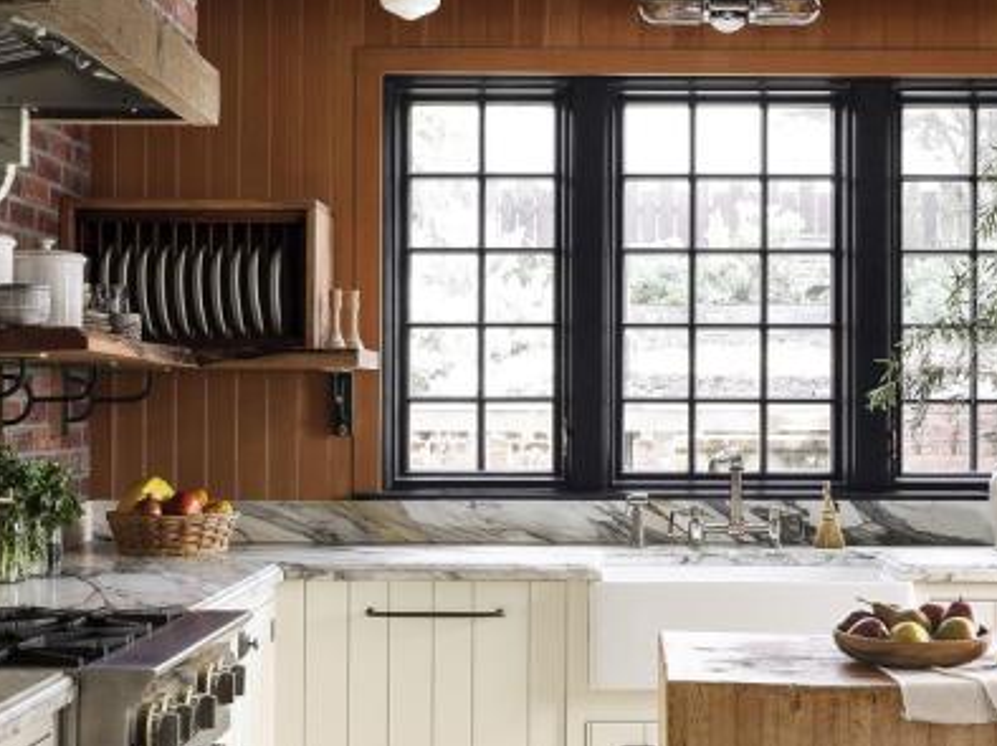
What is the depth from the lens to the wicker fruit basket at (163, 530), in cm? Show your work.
Edges: (109, 533), (236, 534)
Actual span across the view ≈ 33.2 cm
Apparent span = sqrt((236 - 109)^2 + (534 - 533)^2) = 127 px
Focal length ≈ 1800 px
Distance from the camera = focal length * actual span / apparent span = 1800 * 33.2 / 127 = 470.6 cm
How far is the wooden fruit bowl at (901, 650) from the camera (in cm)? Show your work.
Edges: (837, 649), (985, 653)
Actual span across the view ≈ 24.8 cm
Apparent span = sqrt((985 - 837)^2 + (653 - 649)^2) = 148 px
Distance from the camera = focal length * actual span / apparent span = 1800 * 24.8 / 148 = 301.6 cm
